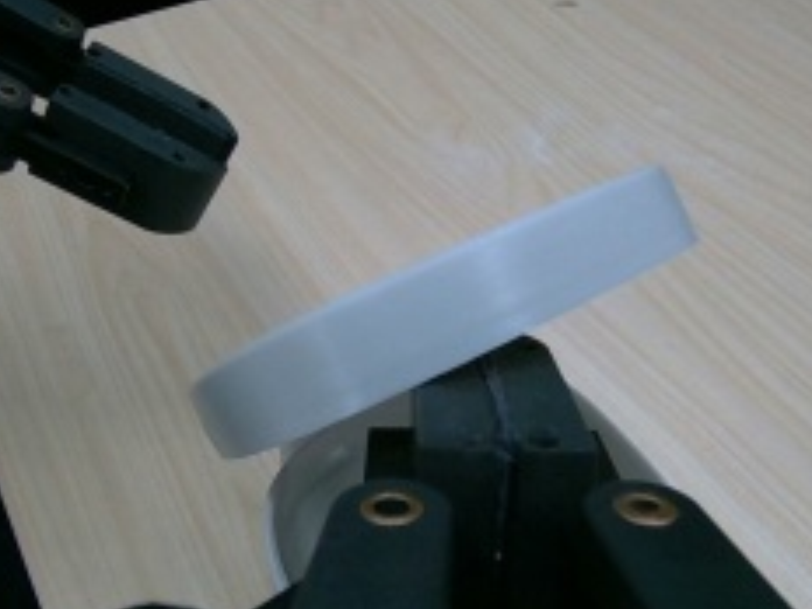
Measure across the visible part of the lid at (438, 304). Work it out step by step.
True size ≈ 1.3 cm
Opposite edges: (419, 263), (464, 358)
Size in pixels = √((464 - 419)² + (358 - 263)²) = 105 px
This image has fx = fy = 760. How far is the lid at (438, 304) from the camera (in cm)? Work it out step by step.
Depth = focal length · true size / size in pixels = 760 · 1.3 / 105 = 9.4 cm
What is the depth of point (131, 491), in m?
0.252
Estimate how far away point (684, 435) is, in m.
0.275
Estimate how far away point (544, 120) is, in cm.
38.9
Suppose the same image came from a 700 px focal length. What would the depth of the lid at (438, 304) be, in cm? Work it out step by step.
Depth = focal length · true size / size in pixels = 700 · 1.3 / 105 = 8.7 cm
